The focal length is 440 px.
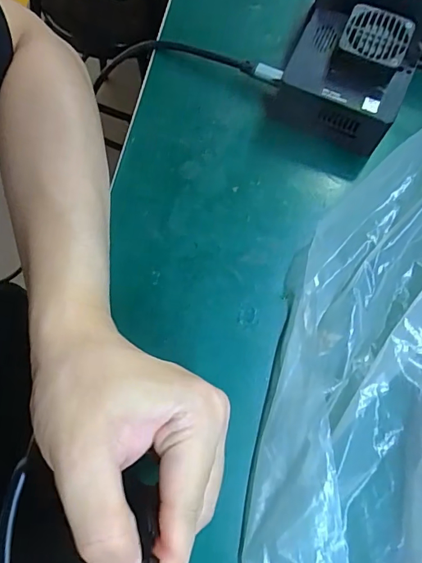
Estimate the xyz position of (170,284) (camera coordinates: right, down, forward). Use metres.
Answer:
(-0.027, 0.003, 0.283)

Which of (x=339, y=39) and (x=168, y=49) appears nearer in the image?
(x=339, y=39)

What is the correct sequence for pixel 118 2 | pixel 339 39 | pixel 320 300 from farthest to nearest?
pixel 118 2, pixel 339 39, pixel 320 300

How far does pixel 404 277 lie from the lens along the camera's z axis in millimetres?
296

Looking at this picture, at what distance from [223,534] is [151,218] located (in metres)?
0.20

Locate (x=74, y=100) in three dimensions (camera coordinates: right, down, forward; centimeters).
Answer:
(-8.5, -10.9, 27.9)

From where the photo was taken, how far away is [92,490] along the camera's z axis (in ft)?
0.47

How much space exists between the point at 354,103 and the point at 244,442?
0.23 meters

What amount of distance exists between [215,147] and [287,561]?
263 millimetres

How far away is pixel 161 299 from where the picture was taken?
0.916 ft

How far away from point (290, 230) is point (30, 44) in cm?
20.0

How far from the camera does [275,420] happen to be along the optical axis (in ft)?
0.84

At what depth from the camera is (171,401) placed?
167mm

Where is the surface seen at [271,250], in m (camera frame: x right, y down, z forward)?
(0.038, -0.018, 0.298)

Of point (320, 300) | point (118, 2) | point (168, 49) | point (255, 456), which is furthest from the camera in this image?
point (118, 2)

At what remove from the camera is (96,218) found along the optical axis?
0.762 feet

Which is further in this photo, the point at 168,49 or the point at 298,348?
the point at 168,49

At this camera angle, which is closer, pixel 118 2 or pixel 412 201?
pixel 412 201

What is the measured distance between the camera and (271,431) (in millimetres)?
253

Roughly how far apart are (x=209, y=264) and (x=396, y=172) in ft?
0.44

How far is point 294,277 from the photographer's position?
0.29 metres

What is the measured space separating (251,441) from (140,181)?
0.605 feet

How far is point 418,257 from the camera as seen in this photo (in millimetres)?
299
